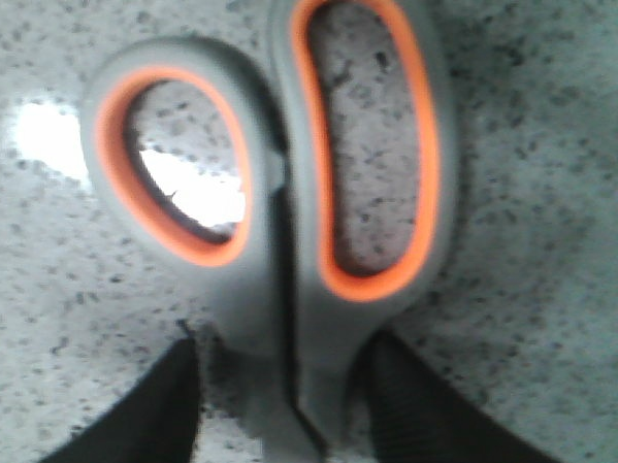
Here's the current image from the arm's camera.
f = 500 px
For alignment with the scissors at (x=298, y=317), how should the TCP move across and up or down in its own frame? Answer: 0.1 cm right and 1.4 cm up, then it's aligned.
